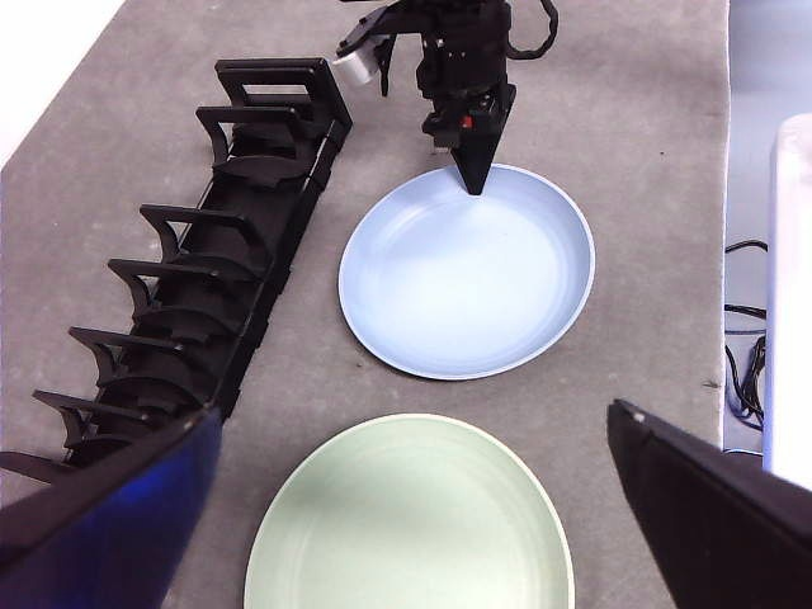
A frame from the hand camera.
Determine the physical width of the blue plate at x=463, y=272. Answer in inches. 7.9 in
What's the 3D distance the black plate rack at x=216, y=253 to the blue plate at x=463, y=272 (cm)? 22.2 cm
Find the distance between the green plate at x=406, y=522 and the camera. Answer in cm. 38.0 cm
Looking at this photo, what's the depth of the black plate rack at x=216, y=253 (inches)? 20.2 in
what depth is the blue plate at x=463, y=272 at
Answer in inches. 18.3 in
